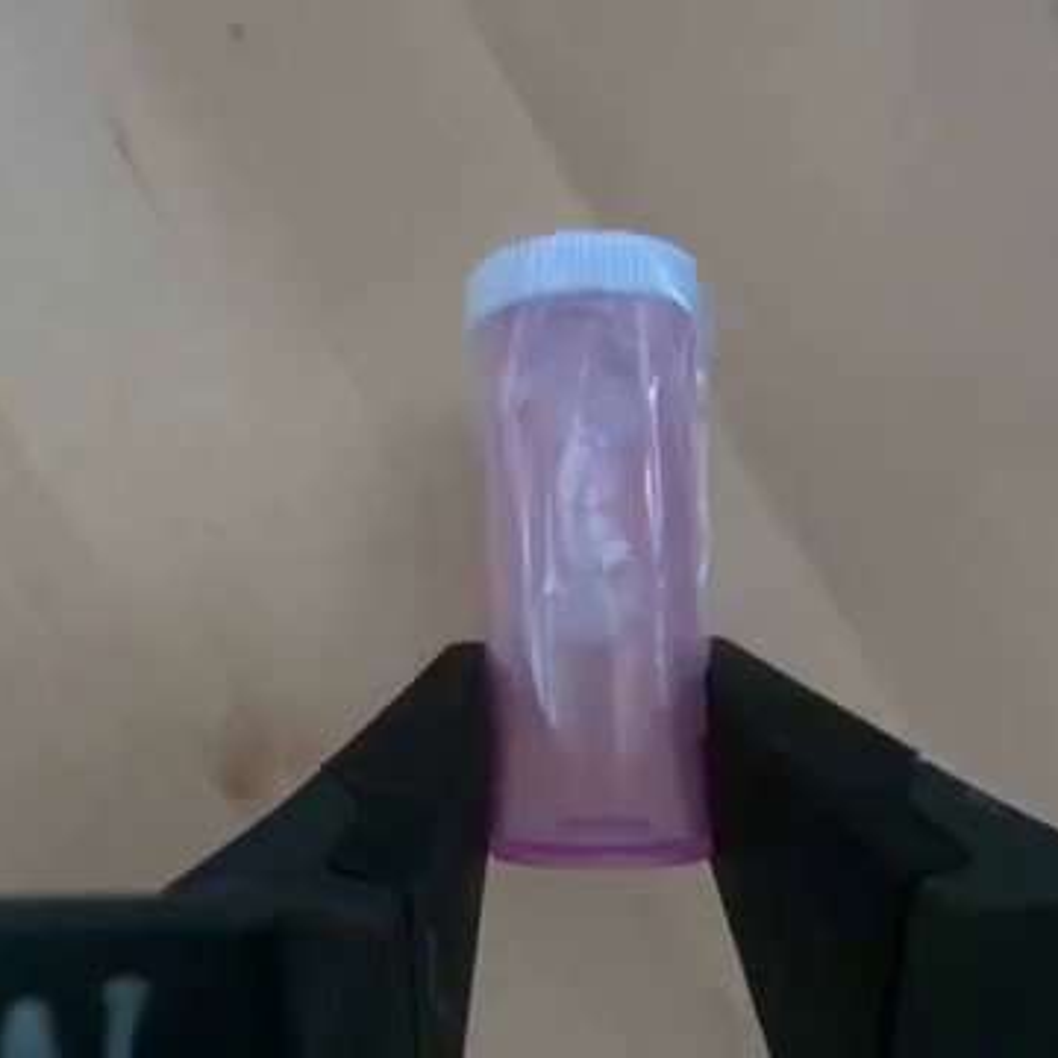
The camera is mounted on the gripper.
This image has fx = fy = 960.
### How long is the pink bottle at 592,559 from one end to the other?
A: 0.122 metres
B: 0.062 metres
B

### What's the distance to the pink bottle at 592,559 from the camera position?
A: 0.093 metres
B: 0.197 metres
A

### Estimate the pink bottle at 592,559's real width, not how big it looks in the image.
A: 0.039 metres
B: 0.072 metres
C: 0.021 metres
C

